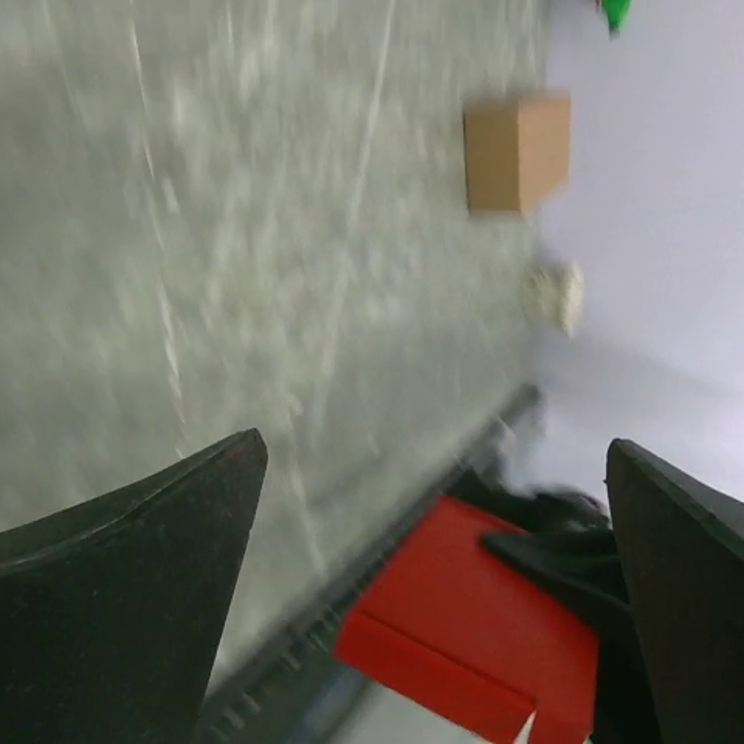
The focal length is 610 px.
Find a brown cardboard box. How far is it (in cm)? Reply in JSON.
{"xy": [515, 138], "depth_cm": 51.6}
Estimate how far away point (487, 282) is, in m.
0.65
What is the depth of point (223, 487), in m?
0.12
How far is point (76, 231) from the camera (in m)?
0.22
